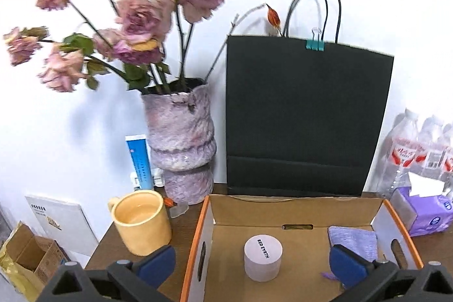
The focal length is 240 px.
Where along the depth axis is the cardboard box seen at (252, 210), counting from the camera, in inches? About 16.7 in.
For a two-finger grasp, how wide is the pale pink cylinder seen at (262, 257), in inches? About 2.1 in.
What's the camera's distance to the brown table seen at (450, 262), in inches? About 14.0 in.
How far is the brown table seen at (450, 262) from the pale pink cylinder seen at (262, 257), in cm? About 39.3 cm.
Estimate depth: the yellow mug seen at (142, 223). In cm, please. About 34.4 cm.
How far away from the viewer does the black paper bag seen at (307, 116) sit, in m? About 0.356 m.
